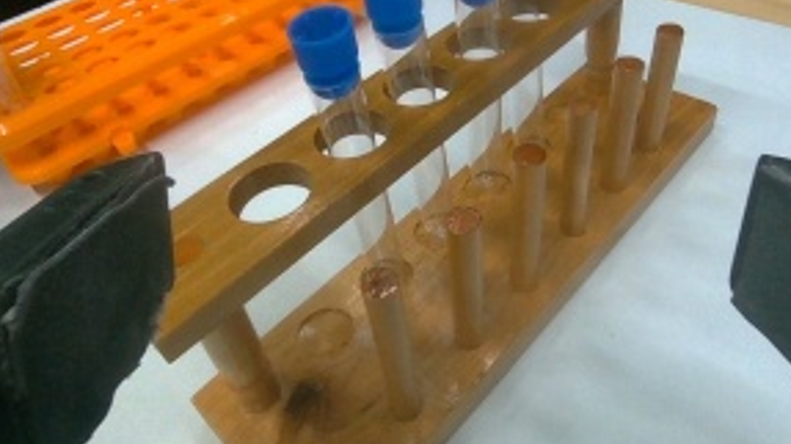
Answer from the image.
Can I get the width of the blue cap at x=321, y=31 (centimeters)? Around 1.4 centimetres
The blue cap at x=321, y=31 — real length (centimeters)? Around 2.2 centimetres
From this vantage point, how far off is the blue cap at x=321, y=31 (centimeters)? Around 14.8 centimetres
